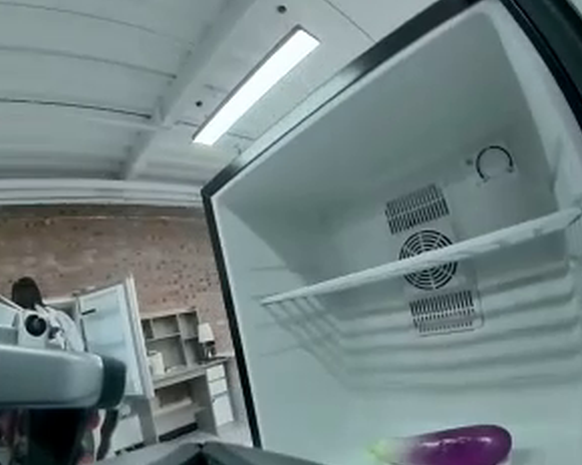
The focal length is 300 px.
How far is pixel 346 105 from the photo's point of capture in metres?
0.306

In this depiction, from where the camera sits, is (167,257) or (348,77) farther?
(167,257)

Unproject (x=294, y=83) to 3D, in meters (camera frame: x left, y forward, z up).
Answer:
(-0.068, 2.754, 1.350)

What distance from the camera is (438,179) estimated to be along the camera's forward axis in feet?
1.447

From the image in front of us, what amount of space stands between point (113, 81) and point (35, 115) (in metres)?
0.693

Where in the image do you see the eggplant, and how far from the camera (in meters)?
(456,445), 0.281 meters

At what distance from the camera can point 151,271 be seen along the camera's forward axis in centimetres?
295.9

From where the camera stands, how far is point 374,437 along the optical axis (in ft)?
1.476

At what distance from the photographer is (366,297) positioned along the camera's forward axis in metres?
0.500

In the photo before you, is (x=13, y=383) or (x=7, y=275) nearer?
(x=13, y=383)

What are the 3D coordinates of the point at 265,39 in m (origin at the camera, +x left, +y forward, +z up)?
(0.121, 2.173, 1.444)

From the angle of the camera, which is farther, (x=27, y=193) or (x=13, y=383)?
(x=27, y=193)

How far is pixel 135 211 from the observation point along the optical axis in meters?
3.082

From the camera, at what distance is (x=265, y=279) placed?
44.3cm

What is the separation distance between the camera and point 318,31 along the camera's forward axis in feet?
7.376

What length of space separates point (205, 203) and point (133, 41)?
2.019 m

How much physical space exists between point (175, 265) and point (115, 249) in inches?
27.81

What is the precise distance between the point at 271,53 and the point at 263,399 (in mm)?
2048
